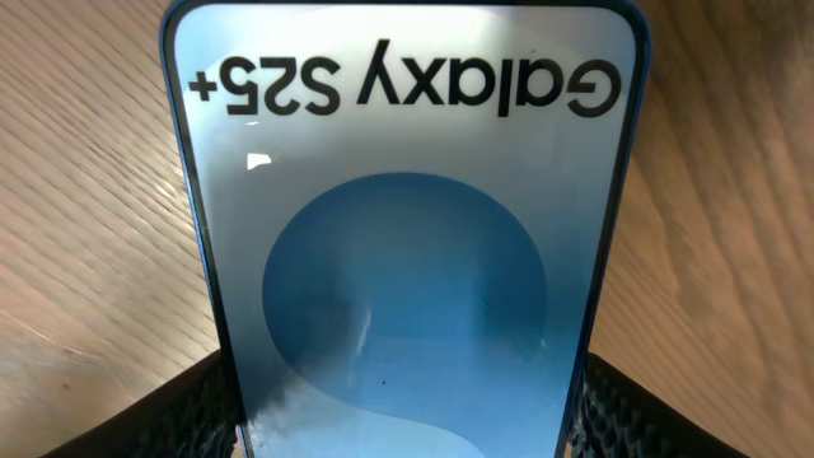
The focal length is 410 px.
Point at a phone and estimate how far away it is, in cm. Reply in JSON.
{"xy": [405, 132], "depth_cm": 6.8}
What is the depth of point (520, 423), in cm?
9.2
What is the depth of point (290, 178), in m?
0.071
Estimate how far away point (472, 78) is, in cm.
6.5
